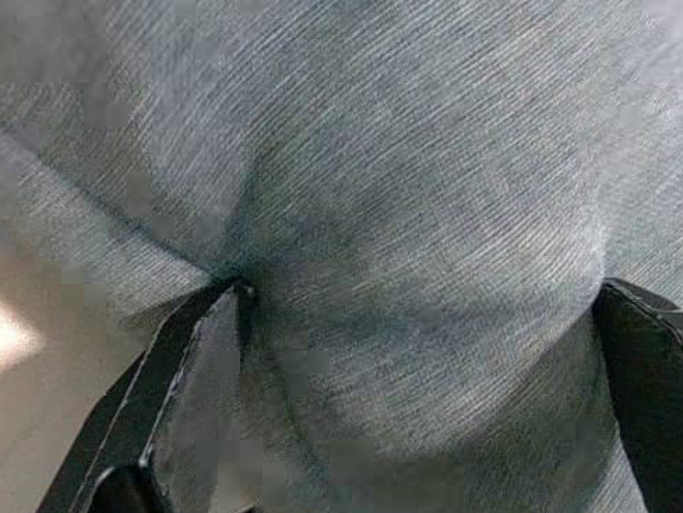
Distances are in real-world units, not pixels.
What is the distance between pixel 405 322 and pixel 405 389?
13 mm

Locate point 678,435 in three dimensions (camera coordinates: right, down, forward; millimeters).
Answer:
(47, 25, 77)

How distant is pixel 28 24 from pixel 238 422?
0.074 m

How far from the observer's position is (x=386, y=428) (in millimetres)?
98

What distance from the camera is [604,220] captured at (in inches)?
3.58

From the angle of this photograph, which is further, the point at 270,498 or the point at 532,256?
the point at 270,498

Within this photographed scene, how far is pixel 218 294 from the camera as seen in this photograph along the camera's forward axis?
0.296ft

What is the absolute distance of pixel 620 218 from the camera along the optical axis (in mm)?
94

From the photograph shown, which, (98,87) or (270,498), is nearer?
(98,87)

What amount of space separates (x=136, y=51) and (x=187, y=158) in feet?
0.053

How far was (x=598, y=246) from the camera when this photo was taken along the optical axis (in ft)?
0.300

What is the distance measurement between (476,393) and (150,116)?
66 millimetres

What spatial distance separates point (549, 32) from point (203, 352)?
0.068 metres

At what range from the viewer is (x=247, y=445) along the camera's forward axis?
113 millimetres

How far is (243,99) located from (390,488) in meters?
0.073

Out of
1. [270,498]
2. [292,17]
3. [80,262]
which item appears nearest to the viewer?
[292,17]

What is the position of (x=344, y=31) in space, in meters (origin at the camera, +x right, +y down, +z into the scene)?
(0.000, -0.030, 0.076)

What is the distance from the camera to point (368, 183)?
0.083 metres

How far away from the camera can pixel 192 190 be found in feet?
0.286

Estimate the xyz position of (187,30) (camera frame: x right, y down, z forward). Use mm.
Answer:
(-20, -30, 75)

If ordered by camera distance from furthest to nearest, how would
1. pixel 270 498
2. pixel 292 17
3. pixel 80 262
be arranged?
pixel 270 498
pixel 80 262
pixel 292 17

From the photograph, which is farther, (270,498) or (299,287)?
(270,498)

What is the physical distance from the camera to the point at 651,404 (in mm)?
84
